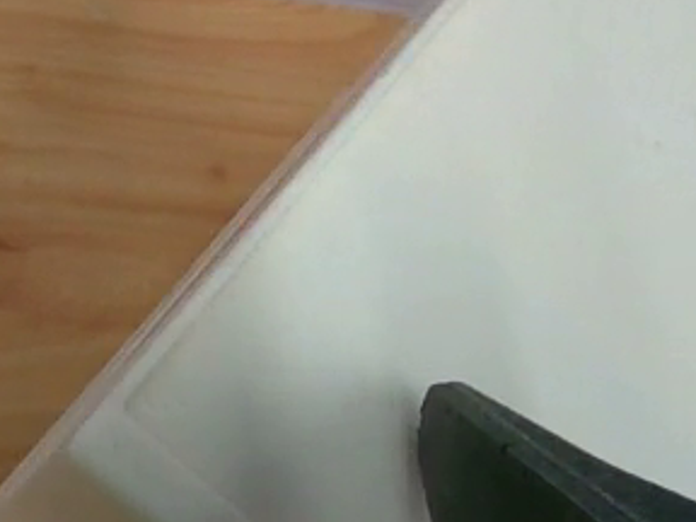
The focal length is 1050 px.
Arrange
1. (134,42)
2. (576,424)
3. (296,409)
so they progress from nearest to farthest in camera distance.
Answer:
(296,409) < (576,424) < (134,42)

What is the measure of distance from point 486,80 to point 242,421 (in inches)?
3.22

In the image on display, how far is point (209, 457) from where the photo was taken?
5.90 inches

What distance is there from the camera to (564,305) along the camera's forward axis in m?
0.187

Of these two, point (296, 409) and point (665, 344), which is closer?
point (296, 409)

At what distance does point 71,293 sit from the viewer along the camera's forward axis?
393mm

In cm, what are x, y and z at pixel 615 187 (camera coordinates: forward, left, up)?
(20.2, -4.6, 1.3)

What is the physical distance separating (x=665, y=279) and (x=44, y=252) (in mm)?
260

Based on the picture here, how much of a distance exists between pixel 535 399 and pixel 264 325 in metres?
0.047

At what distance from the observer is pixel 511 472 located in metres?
0.122

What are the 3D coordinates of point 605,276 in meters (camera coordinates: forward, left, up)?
(0.193, -0.043, -0.003)

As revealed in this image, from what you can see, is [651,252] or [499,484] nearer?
[499,484]

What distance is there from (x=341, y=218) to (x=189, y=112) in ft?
0.956

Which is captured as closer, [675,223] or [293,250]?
[293,250]

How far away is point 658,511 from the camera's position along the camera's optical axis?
0.338 feet

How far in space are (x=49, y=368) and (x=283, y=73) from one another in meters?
0.183

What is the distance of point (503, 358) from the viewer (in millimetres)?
178

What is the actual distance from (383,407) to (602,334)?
0.147 feet

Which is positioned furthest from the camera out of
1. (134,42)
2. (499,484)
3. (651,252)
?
(134,42)

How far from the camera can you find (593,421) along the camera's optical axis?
181 millimetres

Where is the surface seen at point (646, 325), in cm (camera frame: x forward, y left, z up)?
(19.3, -4.9, -1.1)

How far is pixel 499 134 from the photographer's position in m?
0.195

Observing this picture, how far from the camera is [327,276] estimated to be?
0.554 ft
